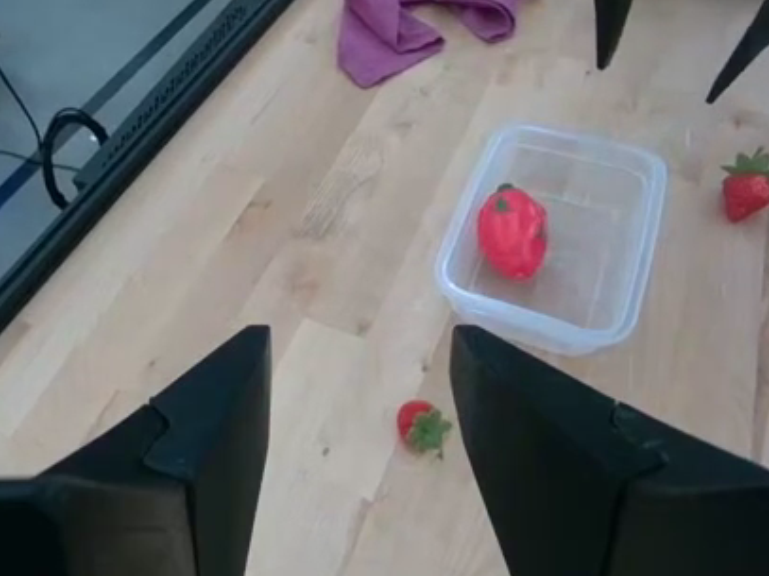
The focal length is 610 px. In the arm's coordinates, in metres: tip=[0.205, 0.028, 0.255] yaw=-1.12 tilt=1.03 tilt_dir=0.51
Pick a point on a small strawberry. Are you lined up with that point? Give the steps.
Small strawberry: at (752, 186)
Going straight down, the gripper lands: below the image
Offset right in the image ~ 0.282 m
Offset up in the image ~ 0.252 m
Image right, in the arm's axes = (cos(yaw), sin(yaw)) = (cos(-1.12), sin(-1.12)) = (0.436, -0.900)
Image up, in the arm's axes = (-sin(yaw), cos(yaw)) = (0.900, 0.436)
Move = offset right * image right + offset up * image up = 0.282 * (0.436, -0.900) + 0.252 * (0.900, 0.436) = (0.350, -0.144) m
New position = tip + move = (0.205, 0.028) + (0.350, -0.144) = (0.555, -0.116) m
Length of the move = sqrt(0.350**2 + (-0.144)**2) = 0.378 m
Lined up (within 0.02 m)? 0.378 >= 0.02, so no
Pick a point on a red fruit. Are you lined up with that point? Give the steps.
Red fruit: at (514, 244)
Going straight down, the gripper lands: below the image
Offset right in the image ~ 0.103 m
Offset up in the image ~ 0.201 m
Image right, in the arm's axes = (cos(yaw), sin(yaw)) = (cos(-1.12), sin(-1.12)) = (0.436, -0.900)
Image up, in the arm's axes = (-sin(yaw), cos(yaw)) = (0.900, 0.436)
Move = offset right * image right + offset up * image up = 0.103 * (0.436, -0.900) + 0.201 * (0.900, 0.436) = (0.226, -0.005) m
New position = tip + move = (0.205, 0.028) + (0.226, -0.005) = (0.431, 0.023) m
Length of the move = sqrt(0.226**2 + (-0.005)**2) = 0.226 m
Lined up (within 0.02 m)? 0.226 >= 0.02, so no
